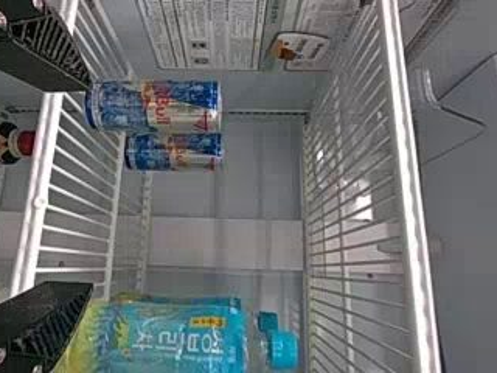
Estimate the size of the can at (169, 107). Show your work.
Actual size ≈ 12.9 cm
Edges: (86, 107), (219, 107)
Apparent size = 219 - 86 = 133 px
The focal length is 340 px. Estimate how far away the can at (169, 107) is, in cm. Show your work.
Distance from the camera = focal length * actual size / apparent size = 340 * 12.9 / 133 = 33.0 cm
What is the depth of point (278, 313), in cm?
56.0
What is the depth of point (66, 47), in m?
0.15
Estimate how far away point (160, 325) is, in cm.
28.0
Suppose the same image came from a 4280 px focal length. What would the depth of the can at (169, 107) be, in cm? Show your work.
Distance from the camera = focal length * actual size / apparent size = 4280 * 12.9 / 133 = 415.1 cm
